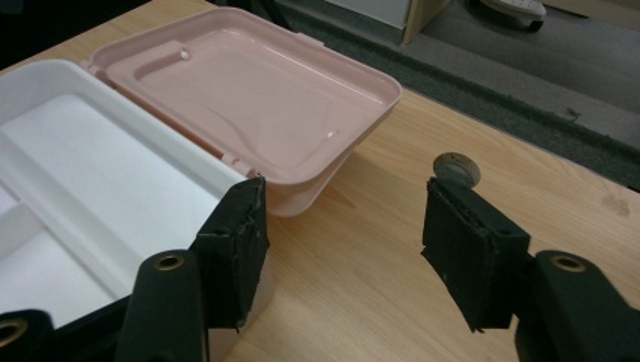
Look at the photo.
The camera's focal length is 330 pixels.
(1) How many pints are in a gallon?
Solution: Eight pints
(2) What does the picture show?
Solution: A black two-fingered gripper is above a table beside an open box with a pink lid and a white tray inside.
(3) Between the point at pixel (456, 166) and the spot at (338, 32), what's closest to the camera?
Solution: The point at pixel (456, 166).
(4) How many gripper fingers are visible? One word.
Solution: Two
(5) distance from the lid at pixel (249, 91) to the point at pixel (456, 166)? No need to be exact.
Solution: Around 23 cm.
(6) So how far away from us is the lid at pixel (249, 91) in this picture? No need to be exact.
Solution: Around 28 cm.
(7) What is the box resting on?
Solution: It is on a light wood-grain table.
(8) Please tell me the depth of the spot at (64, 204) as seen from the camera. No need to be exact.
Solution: Around 19 cm.
